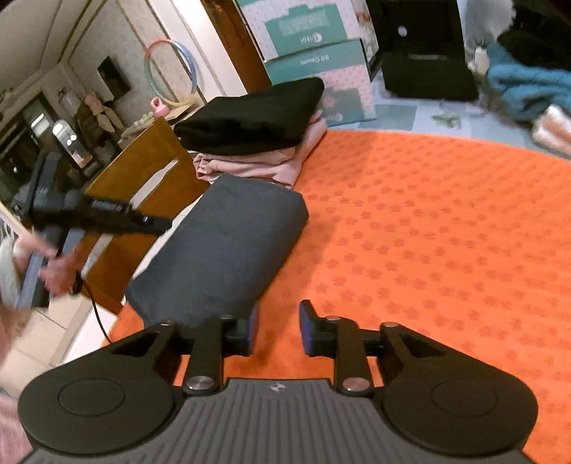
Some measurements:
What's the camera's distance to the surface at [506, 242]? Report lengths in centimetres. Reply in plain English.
Close to 19.8 cm.
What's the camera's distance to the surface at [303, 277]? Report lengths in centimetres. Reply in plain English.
Close to 26.8 cm.
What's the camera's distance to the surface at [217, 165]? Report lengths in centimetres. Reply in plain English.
Close to 39.1 cm.
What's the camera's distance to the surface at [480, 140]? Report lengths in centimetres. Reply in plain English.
Close to 29.1 cm.
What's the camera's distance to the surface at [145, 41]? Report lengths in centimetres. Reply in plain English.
Close to 202.2 cm.
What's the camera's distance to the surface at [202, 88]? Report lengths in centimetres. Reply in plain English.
Close to 243.1 cm.
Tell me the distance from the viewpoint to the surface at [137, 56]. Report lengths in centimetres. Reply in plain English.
The depth is 224.1 cm.
